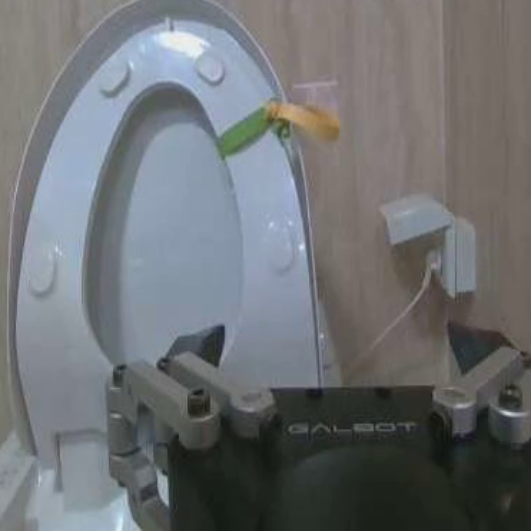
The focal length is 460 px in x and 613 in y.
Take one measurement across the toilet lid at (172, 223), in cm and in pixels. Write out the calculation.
Physical size ~ 36.4 cm
Opposite edges: (12, 237), (306, 212)
Size in the image = sqrt((306 - 12)**2 + (237 - 212)**2) = 295 px
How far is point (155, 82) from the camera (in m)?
0.61
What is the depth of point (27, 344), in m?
0.56
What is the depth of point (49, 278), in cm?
56.2
